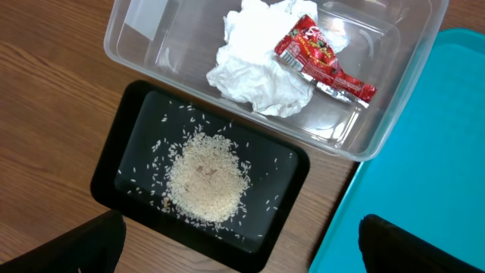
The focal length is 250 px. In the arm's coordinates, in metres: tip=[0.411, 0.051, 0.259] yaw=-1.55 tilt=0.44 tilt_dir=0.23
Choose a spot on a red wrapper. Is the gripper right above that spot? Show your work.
Red wrapper: at (304, 50)
Where the gripper would land: (260, 156)
Gap right in the image ≈ 0.055 m
Gap up in the image ≈ 0.141 m
Image right, in the arm's axes = (cos(yaw), sin(yaw)) = (cos(-1.55), sin(-1.55)) = (0.021, -1.000)
Image up, in the arm's axes = (-sin(yaw), cos(yaw)) = (1.000, 0.021)
Move = gap right × image right + gap up × image up = 0.055 × (0.021, -1.000) + 0.141 × (1.000, 0.021) = (0.142, -0.052) m
New position = tip + move = (0.411, 0.051) + (0.142, -0.052) = (0.553, -0.001) m
Distance to move = √(0.142² + (-0.052)²) = 0.151 m
Lined up (within 0.02 m)? 0.151 ≥ 0.02, so no
